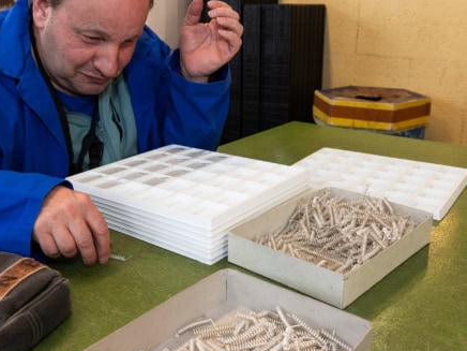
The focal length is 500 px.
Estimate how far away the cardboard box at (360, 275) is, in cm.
84.9
